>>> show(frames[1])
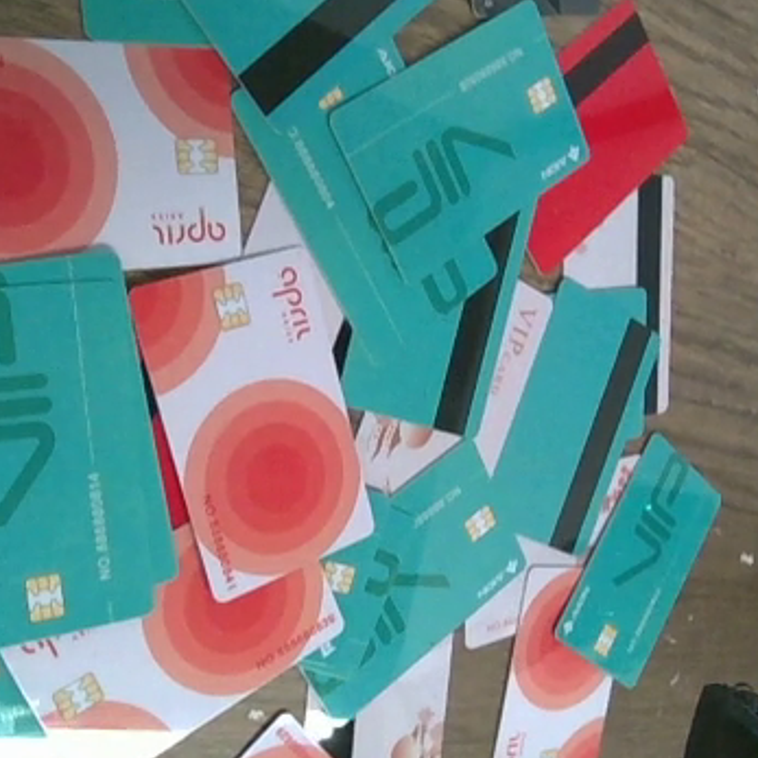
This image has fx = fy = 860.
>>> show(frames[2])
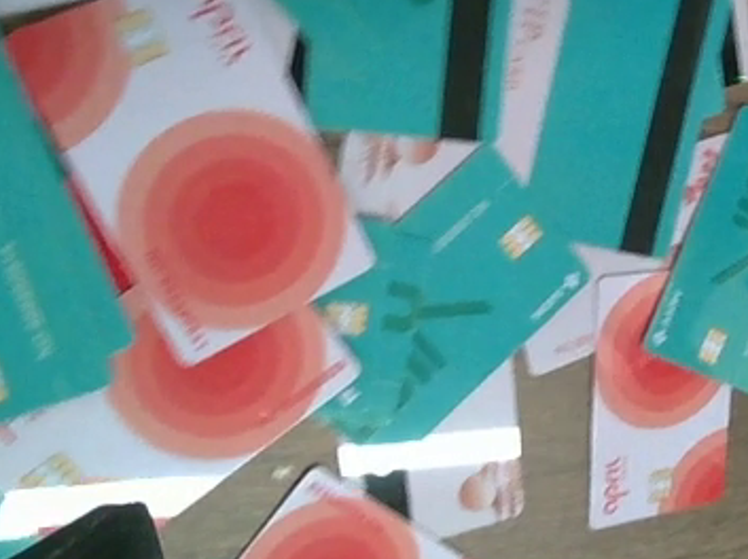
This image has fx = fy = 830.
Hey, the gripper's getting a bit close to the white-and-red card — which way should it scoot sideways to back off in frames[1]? right
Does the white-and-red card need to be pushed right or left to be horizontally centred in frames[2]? left
